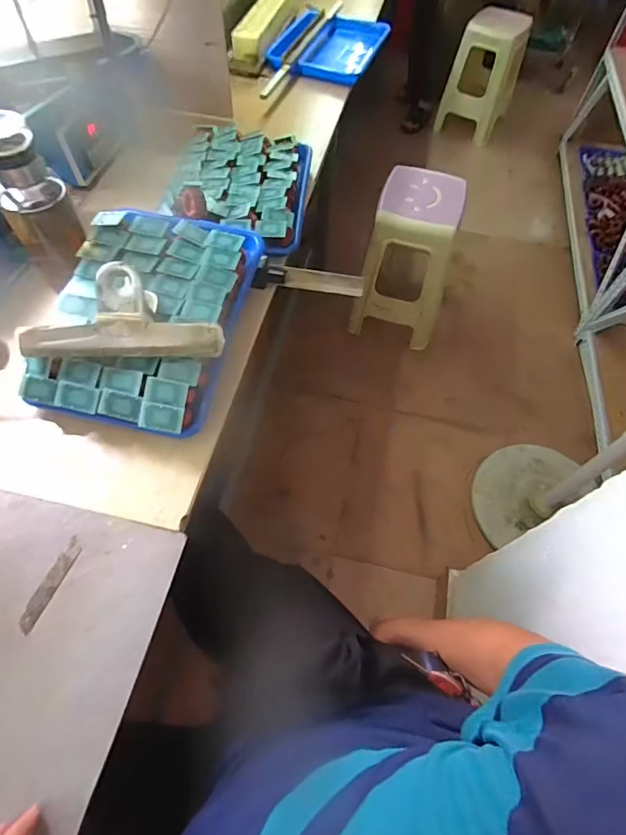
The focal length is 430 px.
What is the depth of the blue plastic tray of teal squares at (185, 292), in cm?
57.2
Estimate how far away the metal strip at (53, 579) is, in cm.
45.5
